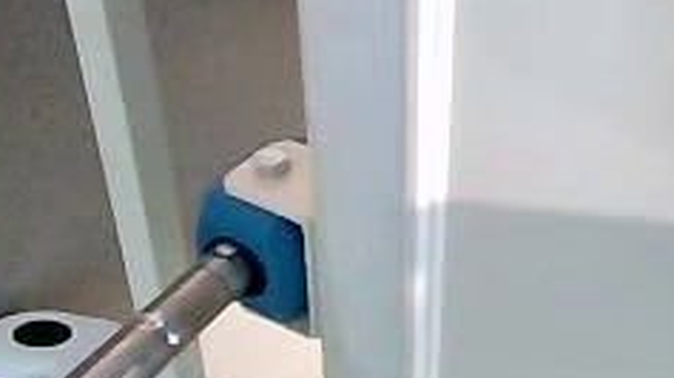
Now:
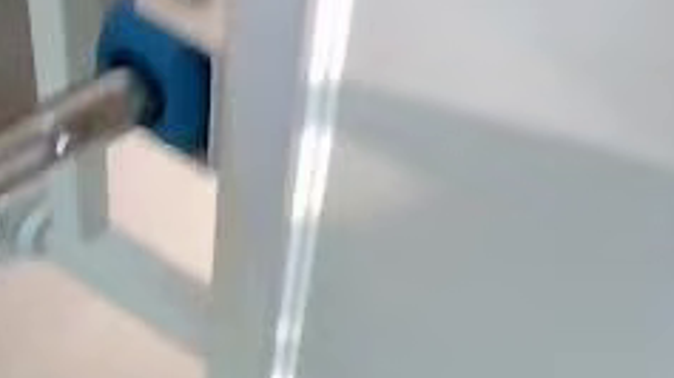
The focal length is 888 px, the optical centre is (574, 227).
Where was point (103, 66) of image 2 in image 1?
[203, 255]
